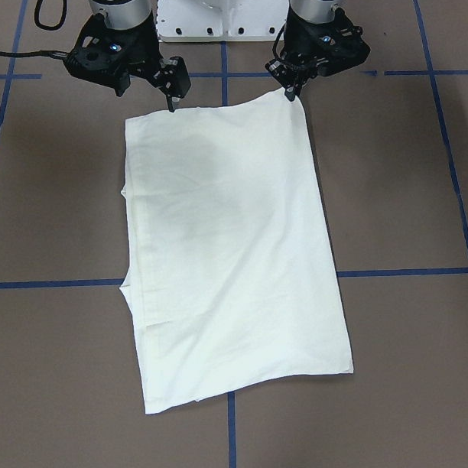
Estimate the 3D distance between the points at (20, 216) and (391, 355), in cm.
63.0
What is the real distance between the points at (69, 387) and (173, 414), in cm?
15.5
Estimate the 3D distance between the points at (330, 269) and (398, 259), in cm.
11.6
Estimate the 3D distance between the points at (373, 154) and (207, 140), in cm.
29.6
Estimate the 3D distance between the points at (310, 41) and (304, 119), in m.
0.175
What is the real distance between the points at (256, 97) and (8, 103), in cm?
45.0
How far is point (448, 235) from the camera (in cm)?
88.3
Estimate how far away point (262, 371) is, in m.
0.757
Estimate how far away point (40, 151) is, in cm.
91.5
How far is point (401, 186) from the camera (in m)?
0.920
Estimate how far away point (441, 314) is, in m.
0.827
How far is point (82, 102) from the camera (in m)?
0.962
